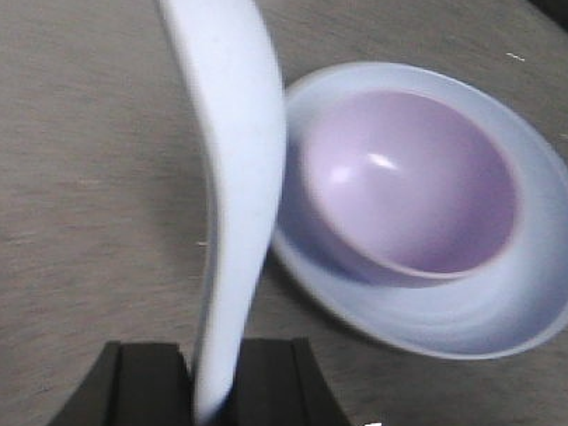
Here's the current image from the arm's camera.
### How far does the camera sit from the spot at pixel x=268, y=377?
About 105 millimeters

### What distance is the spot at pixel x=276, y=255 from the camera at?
About 413 millimeters

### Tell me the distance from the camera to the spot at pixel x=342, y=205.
About 442 millimeters

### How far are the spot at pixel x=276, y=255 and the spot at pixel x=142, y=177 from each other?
About 100 millimeters

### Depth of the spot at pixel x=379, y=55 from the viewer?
About 557 millimeters

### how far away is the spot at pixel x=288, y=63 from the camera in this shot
About 523 millimeters

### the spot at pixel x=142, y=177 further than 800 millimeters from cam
Nope

